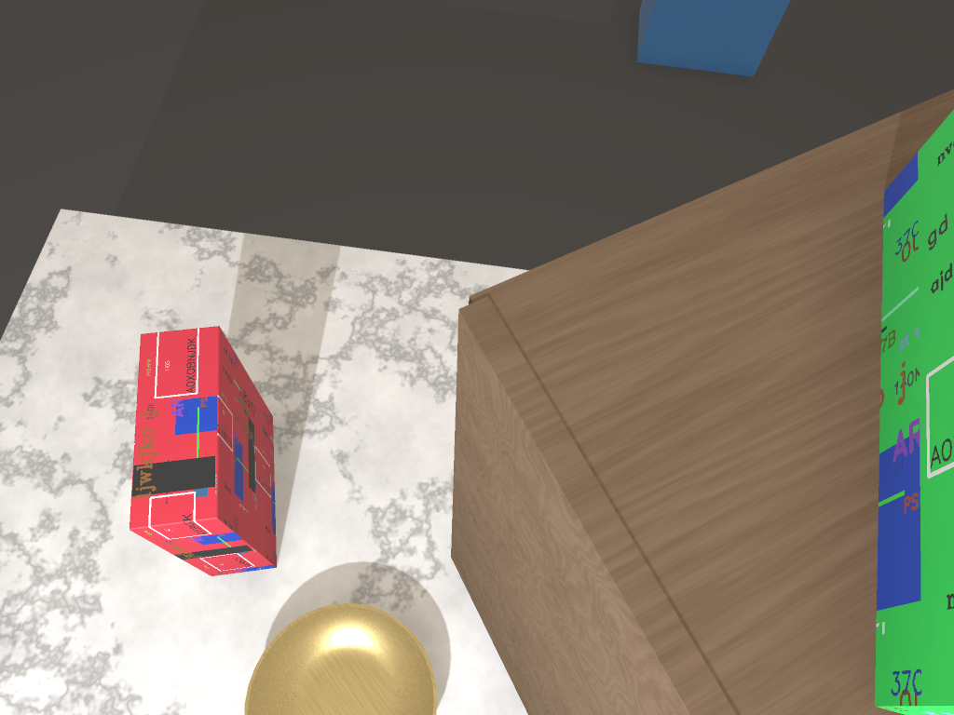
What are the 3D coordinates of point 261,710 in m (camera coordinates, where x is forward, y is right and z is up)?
(0.649, -0.189, -0.310)

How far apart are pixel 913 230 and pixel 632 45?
1983 millimetres

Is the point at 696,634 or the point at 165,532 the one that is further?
the point at 165,532

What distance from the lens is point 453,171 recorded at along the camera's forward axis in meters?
1.846

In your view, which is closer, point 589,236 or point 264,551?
point 264,551

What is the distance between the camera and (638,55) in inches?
79.20

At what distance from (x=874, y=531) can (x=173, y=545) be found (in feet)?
1.677

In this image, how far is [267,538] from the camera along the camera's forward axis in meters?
0.695

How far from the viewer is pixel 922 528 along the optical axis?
222 mm

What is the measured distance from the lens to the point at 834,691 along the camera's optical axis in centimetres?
22.6

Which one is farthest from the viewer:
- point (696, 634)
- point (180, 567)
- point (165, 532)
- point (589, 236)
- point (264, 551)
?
point (589, 236)

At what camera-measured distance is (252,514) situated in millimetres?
645

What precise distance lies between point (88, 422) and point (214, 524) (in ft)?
1.044

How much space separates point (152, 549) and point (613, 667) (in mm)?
576

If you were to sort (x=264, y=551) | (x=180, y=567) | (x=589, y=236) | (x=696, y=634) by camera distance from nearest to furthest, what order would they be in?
1. (x=696, y=634)
2. (x=264, y=551)
3. (x=180, y=567)
4. (x=589, y=236)

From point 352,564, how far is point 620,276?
52.7cm

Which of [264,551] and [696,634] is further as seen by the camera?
[264,551]

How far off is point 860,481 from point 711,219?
0.378 ft

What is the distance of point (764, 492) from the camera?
0.253m

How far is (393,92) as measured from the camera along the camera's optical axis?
1.951 m

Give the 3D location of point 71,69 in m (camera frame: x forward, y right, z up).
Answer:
(1.944, -1.065, 0.757)

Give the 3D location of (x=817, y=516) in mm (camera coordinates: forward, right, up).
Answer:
(250, 115, -54)

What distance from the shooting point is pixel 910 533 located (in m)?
0.228
